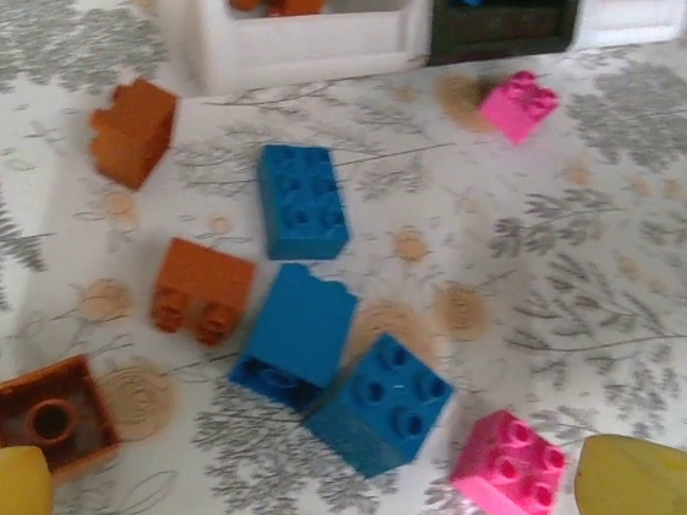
Of the loose blue bricks at (298, 198) and point (569, 10), the shallower in depth is the loose blue bricks at (298, 198).
The range from the camera to point (498, 62) is 374 millimetres.
Depth-wise, point (515, 340) exceeds point (96, 443) by 102 millimetres.
The estimated depth of point (586, 295) from the camera is 298 millimetres.
The loose blue bricks at (298, 198) and point (398, 217) sit about 62 millimetres from each other.
The distance between the camera and point (398, 217) comes out to 277 millimetres.
